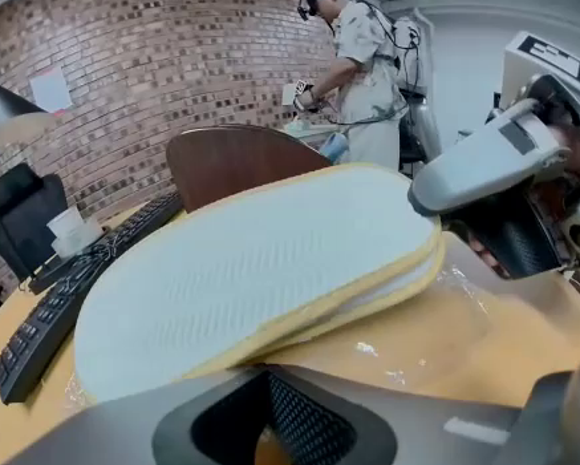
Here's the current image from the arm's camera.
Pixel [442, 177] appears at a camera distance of 10 cm.
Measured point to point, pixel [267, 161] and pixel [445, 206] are 14 cm apart.
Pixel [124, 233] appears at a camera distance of 24 cm.
